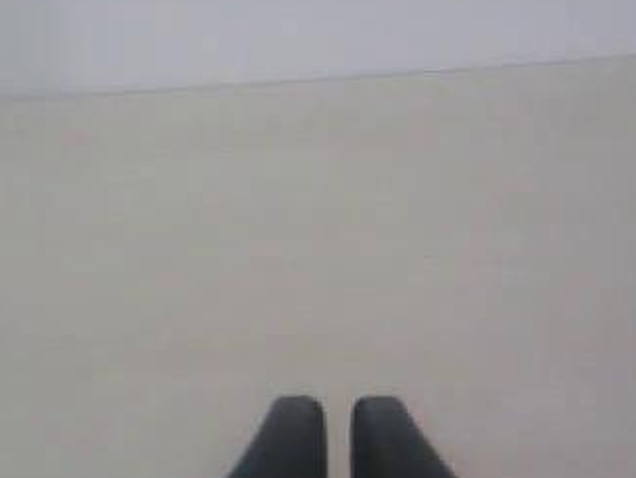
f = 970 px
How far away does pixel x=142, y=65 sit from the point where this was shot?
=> 663 mm.
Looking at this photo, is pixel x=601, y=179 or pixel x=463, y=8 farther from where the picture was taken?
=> Pixel x=463, y=8.
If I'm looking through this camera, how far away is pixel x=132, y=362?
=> 424 mm.
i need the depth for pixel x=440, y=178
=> 542 mm.
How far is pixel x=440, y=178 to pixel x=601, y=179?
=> 88 mm.
